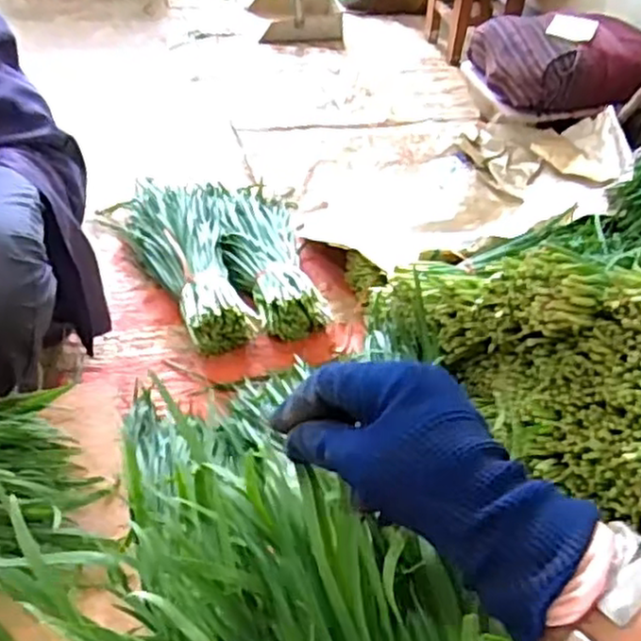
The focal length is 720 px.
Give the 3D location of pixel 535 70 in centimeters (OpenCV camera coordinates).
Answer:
(48.8, -56.7, 163.3)

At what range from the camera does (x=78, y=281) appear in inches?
37.26

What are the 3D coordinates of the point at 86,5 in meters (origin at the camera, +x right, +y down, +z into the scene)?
(-0.777, -1.048, 2.476)

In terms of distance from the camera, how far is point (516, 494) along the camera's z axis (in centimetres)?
29.2

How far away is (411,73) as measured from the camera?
219.1 cm

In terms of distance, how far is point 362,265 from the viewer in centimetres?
131.5

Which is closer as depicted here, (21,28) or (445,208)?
(445,208)

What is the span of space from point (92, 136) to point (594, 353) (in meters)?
1.36

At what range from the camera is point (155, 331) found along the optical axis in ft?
4.16

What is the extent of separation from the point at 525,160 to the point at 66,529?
1.34 m

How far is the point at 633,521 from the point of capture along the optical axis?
0.78 metres

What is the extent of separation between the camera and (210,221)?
4.551ft

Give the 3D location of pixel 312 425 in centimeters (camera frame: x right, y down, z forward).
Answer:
(-0.4, 5.2, 35.4)

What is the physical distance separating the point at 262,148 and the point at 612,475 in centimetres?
126.7

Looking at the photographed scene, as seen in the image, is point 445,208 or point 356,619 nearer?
point 356,619

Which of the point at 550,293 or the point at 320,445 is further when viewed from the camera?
the point at 550,293

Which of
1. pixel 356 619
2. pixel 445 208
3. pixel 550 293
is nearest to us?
pixel 356 619

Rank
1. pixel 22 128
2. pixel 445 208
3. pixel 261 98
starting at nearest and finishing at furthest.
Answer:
pixel 22 128, pixel 445 208, pixel 261 98

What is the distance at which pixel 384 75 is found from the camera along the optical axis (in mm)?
2177

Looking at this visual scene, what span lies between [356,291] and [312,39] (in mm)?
1296

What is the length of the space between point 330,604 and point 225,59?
2059mm

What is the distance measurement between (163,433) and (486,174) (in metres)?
0.98

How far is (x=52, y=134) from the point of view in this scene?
0.98m
